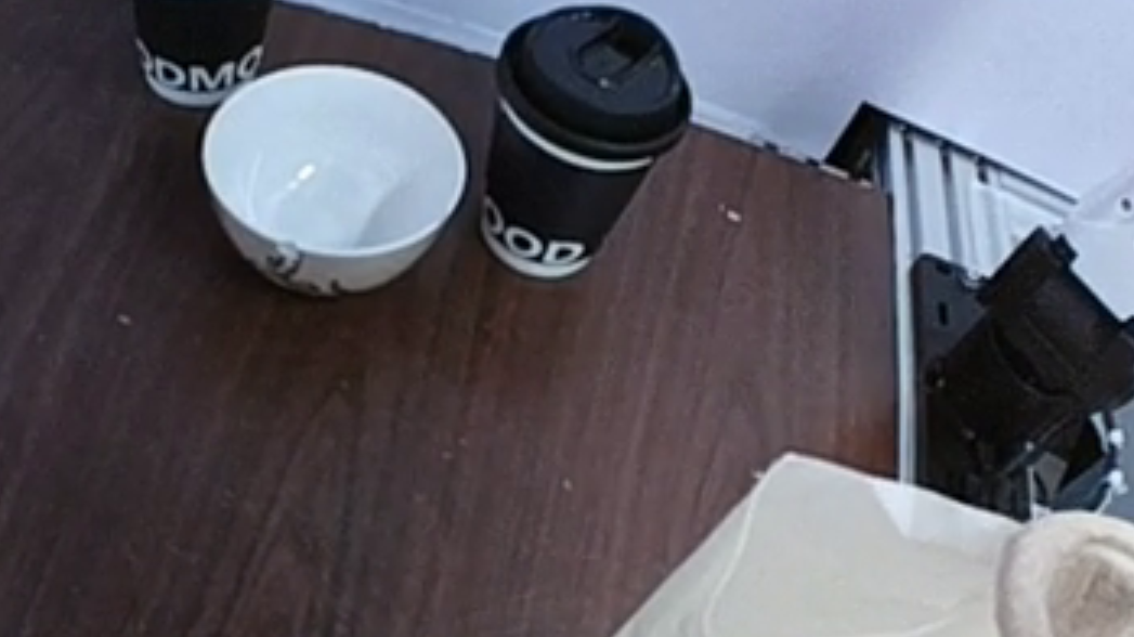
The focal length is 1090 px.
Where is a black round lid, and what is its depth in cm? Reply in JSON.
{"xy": [592, 69], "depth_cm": 44.8}
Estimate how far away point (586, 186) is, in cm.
46.7
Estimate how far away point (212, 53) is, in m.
0.526
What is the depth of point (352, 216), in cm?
51.8
